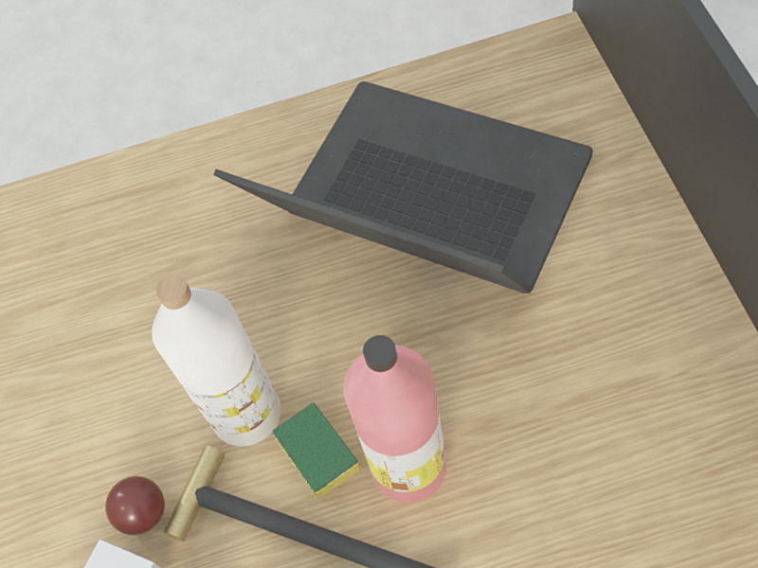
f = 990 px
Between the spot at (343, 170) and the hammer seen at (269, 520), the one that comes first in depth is the hammer seen at (269, 520).
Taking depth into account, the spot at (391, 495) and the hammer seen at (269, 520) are 14.1 cm apart.
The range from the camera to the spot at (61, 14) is 270.9 cm.
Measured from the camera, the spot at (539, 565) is 108.3 cm away.
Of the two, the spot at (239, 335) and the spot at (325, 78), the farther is the spot at (325, 78).
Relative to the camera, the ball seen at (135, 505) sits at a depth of 110.3 cm.
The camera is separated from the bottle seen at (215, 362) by 100.2 cm.
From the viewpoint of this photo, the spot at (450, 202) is 131.9 cm away.
